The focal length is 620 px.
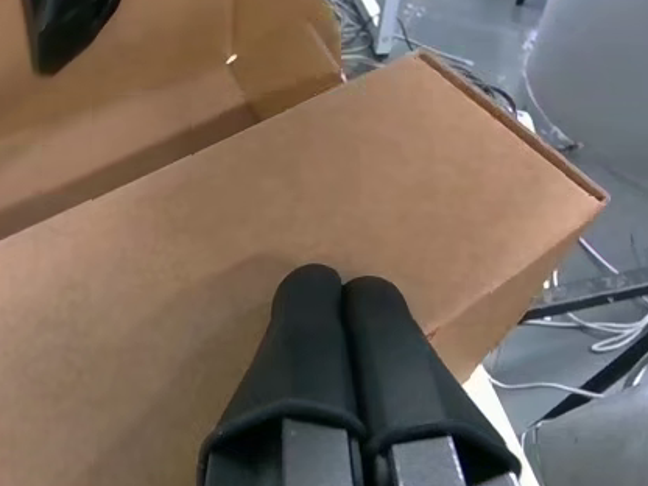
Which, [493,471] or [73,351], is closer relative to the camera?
[493,471]

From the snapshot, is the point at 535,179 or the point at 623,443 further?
the point at 623,443

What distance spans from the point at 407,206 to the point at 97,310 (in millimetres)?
64

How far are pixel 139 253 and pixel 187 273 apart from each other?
0.01 meters

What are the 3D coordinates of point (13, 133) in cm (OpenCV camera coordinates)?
(-11.1, -3.9, 21.3)

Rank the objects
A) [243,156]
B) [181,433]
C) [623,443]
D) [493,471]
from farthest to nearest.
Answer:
[623,443] > [243,156] > [181,433] > [493,471]

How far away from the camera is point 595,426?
387 mm

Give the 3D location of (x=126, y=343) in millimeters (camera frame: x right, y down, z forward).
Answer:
(-34, 17, 102)

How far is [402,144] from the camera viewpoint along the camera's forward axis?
5.47 inches

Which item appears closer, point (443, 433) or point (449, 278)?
point (443, 433)

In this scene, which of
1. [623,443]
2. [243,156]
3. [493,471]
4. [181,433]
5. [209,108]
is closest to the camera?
[493,471]

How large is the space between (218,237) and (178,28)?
14.3 centimetres

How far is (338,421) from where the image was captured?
0.06 m

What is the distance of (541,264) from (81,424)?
0.09 m

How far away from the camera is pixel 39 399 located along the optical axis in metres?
0.09

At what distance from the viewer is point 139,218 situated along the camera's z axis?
4.71 inches

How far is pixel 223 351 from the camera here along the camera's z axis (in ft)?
0.34

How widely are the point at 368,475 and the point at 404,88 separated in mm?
110

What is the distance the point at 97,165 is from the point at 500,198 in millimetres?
154

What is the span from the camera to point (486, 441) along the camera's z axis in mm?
62

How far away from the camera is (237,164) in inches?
5.15

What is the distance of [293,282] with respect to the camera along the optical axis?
0.10 metres

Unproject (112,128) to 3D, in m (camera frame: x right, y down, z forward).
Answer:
(-0.081, -0.044, 0.232)
